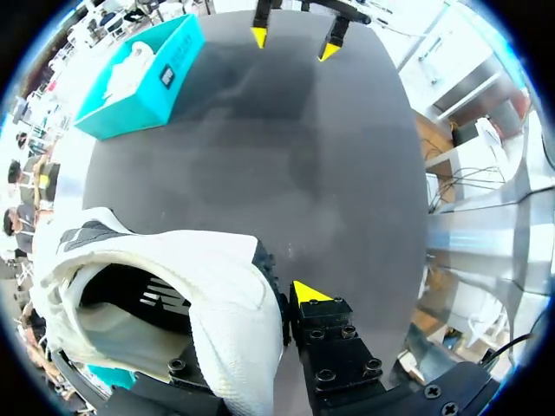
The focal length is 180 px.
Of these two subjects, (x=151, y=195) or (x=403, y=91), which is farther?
(x=403, y=91)

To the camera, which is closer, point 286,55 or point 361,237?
point 361,237

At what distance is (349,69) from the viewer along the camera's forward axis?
0.364m

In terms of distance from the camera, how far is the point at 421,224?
1.097 ft

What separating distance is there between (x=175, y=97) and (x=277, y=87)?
0.257 m

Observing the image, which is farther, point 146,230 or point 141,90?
point 146,230

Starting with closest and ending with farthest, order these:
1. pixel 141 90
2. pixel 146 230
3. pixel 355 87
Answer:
pixel 141 90
pixel 146 230
pixel 355 87

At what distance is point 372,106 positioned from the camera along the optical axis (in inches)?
13.97

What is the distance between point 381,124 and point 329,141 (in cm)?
15.7

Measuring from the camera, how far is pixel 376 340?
314 millimetres

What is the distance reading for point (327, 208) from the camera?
1.099 ft

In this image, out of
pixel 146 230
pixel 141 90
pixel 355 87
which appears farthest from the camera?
pixel 355 87

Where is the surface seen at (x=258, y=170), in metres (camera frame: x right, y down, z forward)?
(-0.032, -0.079, 0.338)

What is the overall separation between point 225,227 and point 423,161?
0.500 m

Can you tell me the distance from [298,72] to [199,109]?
0.261 m

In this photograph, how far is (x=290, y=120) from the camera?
347 mm

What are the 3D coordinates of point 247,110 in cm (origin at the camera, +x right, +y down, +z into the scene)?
(-6.1, -21.9, 34.8)

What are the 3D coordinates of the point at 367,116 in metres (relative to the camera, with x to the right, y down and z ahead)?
(0.215, -0.226, 0.352)

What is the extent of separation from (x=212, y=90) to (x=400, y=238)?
553 mm

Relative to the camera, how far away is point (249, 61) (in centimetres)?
36.2

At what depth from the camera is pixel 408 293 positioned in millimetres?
323

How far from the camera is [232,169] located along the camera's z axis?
0.338 metres

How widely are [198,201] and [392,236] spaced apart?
15.94 inches
